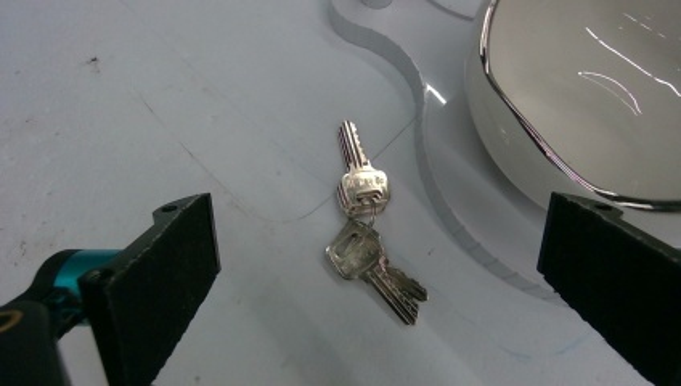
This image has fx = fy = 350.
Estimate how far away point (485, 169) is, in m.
0.169
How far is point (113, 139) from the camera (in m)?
0.192
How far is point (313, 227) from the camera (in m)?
0.174
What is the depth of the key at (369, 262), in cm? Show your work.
Physical size ≈ 4.8 cm
Edges: (337, 237), (418, 301)
Size in pixels = √((418 − 337)² + (301 − 237)²) = 103 px
Depth = focal length × physical size / size in pixels = 350 × 4.8 / 103 = 16.3 cm
